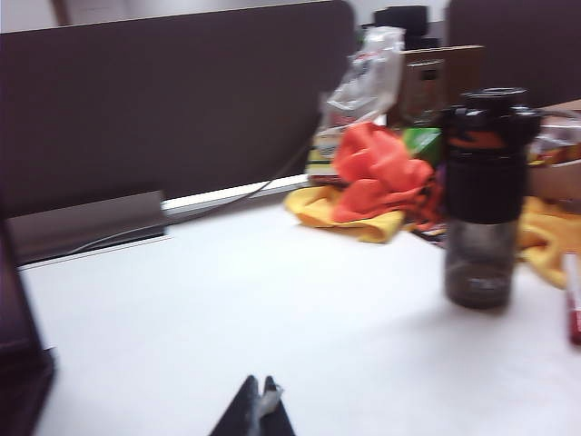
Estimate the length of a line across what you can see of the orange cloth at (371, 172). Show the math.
Physical span ≈ 14.4 cm
Edge pixels: (338, 171), (431, 176)
Span in pixels = √((431 − 338)² + (176 − 171)²) = 93 px
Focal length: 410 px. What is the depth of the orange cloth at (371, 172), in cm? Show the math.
Distance from the camera = focal length × physical span / span in pixels = 410 × 14.4 / 93 = 63.5 cm
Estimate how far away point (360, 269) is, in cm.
51.9
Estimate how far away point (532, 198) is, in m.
0.551
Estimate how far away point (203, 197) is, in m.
0.824
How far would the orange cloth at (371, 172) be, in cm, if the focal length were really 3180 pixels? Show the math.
Distance from the camera = focal length × physical span / span in pixels = 3180 × 14.4 / 93 = 492.4 cm
